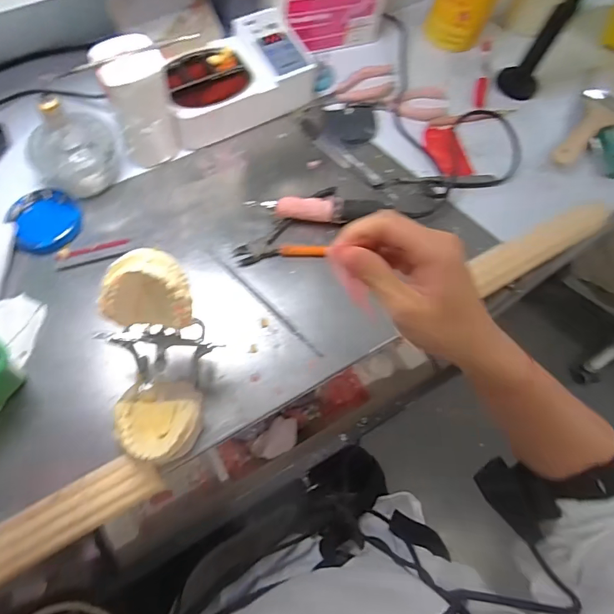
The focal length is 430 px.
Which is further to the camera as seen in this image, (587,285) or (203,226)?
(587,285)

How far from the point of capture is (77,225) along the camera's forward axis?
1.501 feet

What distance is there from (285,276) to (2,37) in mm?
444

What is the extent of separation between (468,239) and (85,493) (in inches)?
18.76

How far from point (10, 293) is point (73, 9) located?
0.366m

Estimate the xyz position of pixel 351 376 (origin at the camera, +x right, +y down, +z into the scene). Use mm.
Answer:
(58, 95, 593)

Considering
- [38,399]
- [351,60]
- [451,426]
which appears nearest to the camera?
[38,399]

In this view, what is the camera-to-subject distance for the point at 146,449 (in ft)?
1.139

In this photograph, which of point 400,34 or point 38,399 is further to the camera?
point 400,34

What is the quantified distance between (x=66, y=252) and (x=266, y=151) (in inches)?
10.44

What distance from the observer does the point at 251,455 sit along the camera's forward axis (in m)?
0.528

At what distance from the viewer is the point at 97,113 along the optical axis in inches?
18.90

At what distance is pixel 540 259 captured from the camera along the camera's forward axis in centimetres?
53.5

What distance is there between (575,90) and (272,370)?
57.4 centimetres

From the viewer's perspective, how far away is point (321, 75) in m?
0.590

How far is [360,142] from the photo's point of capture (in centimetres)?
56.0

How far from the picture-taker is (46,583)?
916 mm

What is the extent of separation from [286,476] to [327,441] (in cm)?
6.0

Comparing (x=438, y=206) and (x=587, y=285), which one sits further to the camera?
(x=587, y=285)

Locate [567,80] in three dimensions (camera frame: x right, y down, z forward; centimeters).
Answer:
(35.1, -31.1, 61.7)

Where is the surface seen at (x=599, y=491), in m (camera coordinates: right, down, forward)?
(0.217, 0.138, 0.344)

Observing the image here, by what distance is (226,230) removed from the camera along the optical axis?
0.482 m

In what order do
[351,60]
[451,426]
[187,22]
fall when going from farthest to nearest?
[451,426], [351,60], [187,22]
